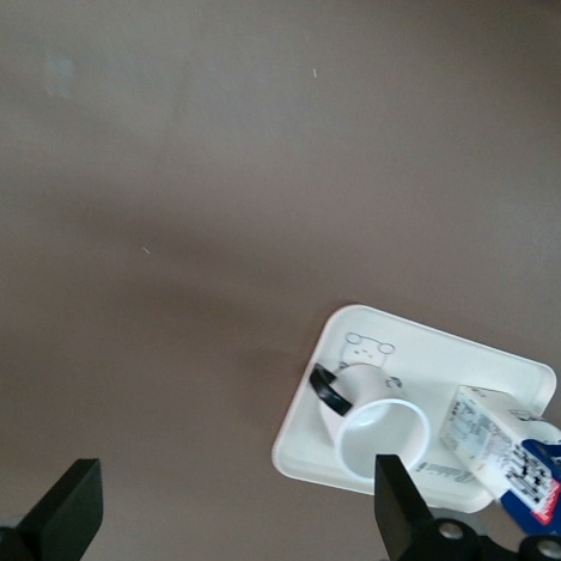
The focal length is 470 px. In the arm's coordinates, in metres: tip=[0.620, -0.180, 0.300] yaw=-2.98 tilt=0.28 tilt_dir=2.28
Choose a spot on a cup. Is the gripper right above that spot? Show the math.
Cup: at (374, 432)
Where the gripper would land: (212, 257)
Gap right in the picture: about 0.177 m
Gap up in the picture: about -0.218 m
Picture right, in the arm's axes = (cos(yaw), sin(yaw)) = (cos(-2.98), sin(-2.98)) = (-0.987, -0.161)
Picture up, in the arm's axes = (-sin(yaw), cos(yaw)) = (0.161, -0.987)
Move = gap right * picture right + gap up * picture up = 0.177 * (-0.987, -0.161) + (-0.218) * (0.161, -0.987) = (-0.210, 0.187) m
New position = tip + move = (0.620, -0.180) + (-0.210, 0.187) = (0.410, 0.007) m
Length of the move = sqrt((-0.210)^2 + 0.187^2) = 0.281 m
Lined up (within 0.02 m)? 0.281 >= 0.02, so no
